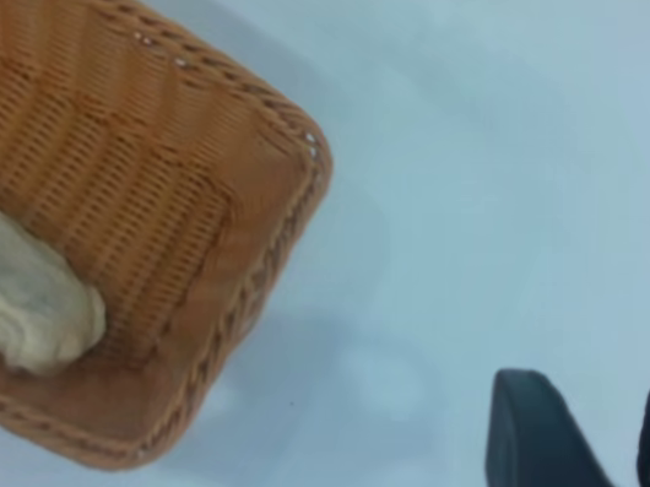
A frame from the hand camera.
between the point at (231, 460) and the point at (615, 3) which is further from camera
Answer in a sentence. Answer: The point at (615, 3), it's more distant.
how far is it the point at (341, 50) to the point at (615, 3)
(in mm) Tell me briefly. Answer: Approximately 199 mm.
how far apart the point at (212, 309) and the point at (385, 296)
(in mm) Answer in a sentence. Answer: The distance is about 126 mm.
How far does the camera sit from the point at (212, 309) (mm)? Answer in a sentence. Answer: The camera is 385 mm from the point at (212, 309).
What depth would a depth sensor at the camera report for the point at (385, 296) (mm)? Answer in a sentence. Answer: It's 467 mm away.
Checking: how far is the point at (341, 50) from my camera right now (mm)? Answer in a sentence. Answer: Its depth is about 478 mm.
